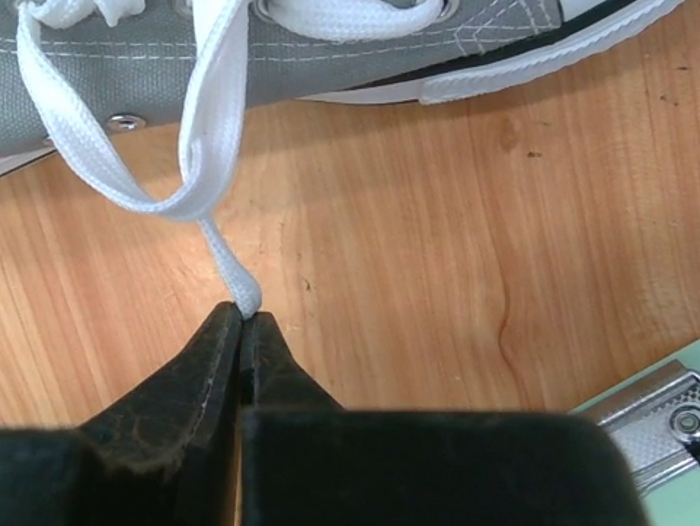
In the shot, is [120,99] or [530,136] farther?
[530,136]

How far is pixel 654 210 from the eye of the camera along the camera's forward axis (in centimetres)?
18.1

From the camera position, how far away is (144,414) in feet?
0.271

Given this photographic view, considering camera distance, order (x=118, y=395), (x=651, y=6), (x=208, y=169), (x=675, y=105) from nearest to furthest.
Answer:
(x=208, y=169)
(x=651, y=6)
(x=675, y=105)
(x=118, y=395)

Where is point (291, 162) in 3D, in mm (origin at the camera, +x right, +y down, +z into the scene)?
(-18, -30, 183)

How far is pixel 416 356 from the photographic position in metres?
0.194

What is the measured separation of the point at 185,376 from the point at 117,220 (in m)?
0.107

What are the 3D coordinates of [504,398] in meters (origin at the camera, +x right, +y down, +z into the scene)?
(0.045, 0.040, 0.195)

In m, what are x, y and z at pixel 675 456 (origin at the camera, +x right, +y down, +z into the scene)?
(0.090, 0.054, 0.188)

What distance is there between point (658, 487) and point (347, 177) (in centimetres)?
12.6

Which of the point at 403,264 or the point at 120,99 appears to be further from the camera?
the point at 403,264

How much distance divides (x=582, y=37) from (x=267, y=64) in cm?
6.9

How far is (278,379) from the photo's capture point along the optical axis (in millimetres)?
98

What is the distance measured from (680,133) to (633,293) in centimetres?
4.5

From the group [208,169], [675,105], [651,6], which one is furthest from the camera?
[675,105]

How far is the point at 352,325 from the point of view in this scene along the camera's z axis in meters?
0.193

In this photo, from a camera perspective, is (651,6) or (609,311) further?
(609,311)

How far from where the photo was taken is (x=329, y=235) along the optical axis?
0.187 meters

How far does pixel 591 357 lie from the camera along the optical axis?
0.625 feet

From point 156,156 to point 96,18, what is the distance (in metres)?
0.072

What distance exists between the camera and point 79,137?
0.378 ft

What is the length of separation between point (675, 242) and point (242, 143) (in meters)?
0.124

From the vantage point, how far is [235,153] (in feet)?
0.387
